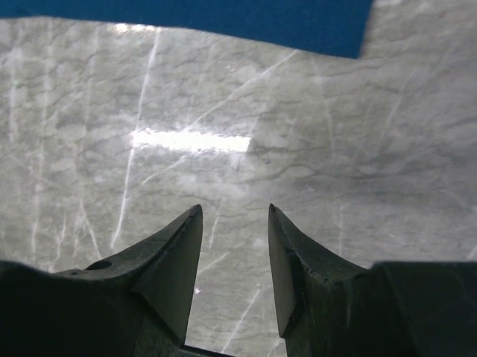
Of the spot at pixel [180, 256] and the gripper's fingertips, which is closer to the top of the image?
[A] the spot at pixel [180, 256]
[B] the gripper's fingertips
[B]
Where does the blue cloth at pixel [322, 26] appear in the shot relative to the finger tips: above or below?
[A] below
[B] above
[B]
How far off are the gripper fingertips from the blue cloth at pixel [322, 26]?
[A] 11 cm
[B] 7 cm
[A]
